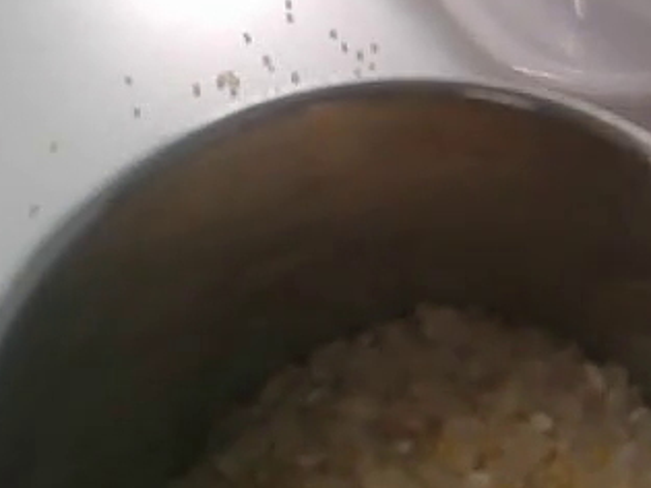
camera to the surface at column 569, row 464 distance pls
Report lengths in cm. Answer in a sentence.
From the lens, the surface at column 569, row 464 is about 9.7 cm away.

I want to know how far the surface at column 621, row 79 is from the surface at column 172, row 96. Report lengths in cm. Answer in a sentence.
The vector from the surface at column 621, row 79 to the surface at column 172, row 96 has a length of 10.0 cm.

How far does the camera sit from the surface at column 139, row 32, in cm? Answer in a sentence.
From the look of it, the surface at column 139, row 32 is 25.1 cm from the camera.

Figure out whether the surface at column 621, row 79 or the surface at column 118, row 58 is nearer the camera. Answer in a sentence.
Between the surface at column 621, row 79 and the surface at column 118, row 58, the nearer to the camera turns out to be the surface at column 621, row 79.

Checking: how far is the surface at column 172, row 96 from my camera right now, in cm? Answer in a sentence.
The surface at column 172, row 96 has a depth from the camera of 23.4 cm.

Between the surface at column 139, row 32 and the surface at column 27, row 170, what's the distance, in cm? Answer in a sentence.
Taking depth into account, the surface at column 139, row 32 and the surface at column 27, row 170 are 4.9 cm apart.

Of the surface at column 27, row 170 and the surface at column 292, row 350, which one is farther from the camera? Answer in a sentence.
Of the surface at column 292, row 350 and the surface at column 27, row 170, the camera is farther from the surface at column 27, row 170.

